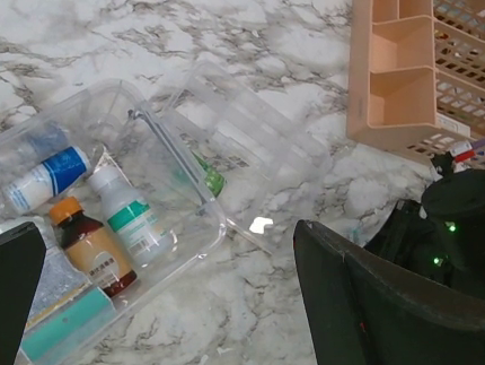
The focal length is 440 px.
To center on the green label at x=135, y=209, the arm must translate left.
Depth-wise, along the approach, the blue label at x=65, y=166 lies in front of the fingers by 0.194 m.
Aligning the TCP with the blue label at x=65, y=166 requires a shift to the left.
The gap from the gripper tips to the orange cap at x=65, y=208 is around 0.279 m.
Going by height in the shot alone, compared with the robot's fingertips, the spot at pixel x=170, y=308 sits lower.
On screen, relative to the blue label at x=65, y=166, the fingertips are lower.
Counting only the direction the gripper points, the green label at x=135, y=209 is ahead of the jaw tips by 0.162 m.
